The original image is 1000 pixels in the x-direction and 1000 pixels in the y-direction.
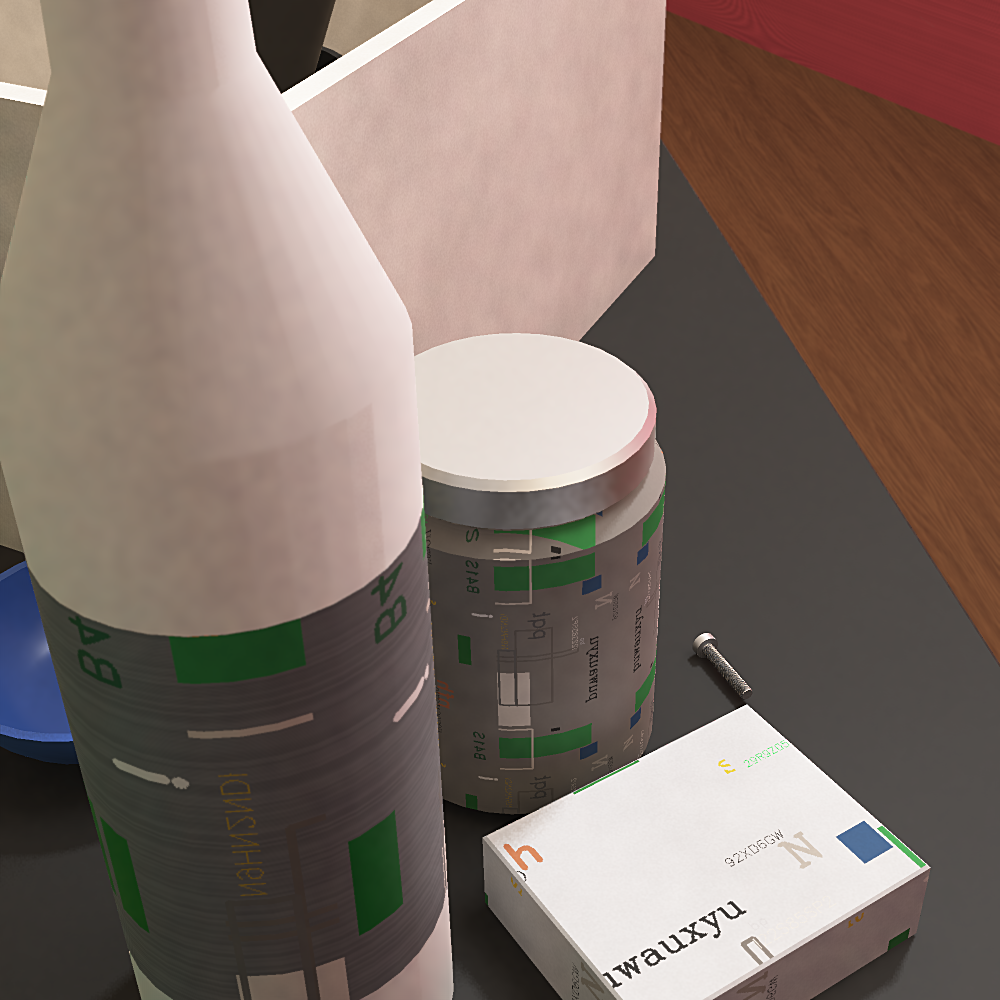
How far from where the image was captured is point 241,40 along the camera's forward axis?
0.760 ft

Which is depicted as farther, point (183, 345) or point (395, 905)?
point (395, 905)

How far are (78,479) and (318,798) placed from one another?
8.3 cm

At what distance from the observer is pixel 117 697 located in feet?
0.895

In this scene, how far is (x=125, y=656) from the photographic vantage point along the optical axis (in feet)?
0.869

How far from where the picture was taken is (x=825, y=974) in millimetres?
369

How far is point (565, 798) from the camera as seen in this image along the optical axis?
0.392m

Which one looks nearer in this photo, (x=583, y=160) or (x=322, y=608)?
(x=322, y=608)

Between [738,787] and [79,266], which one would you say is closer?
[79,266]

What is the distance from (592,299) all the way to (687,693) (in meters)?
0.229

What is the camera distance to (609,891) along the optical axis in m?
0.367

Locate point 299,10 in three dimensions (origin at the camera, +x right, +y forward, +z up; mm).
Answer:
(-68, 509, 165)

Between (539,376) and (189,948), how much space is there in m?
0.166

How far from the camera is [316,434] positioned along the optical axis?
0.802 ft

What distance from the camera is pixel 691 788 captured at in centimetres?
39.3

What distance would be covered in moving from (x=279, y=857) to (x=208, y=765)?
1.13 inches

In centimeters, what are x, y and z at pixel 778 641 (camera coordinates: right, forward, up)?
(8.9, 47.9, -4.5)

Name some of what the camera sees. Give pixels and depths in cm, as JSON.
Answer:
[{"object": "jar", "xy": [539, 564], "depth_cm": 36.4}]
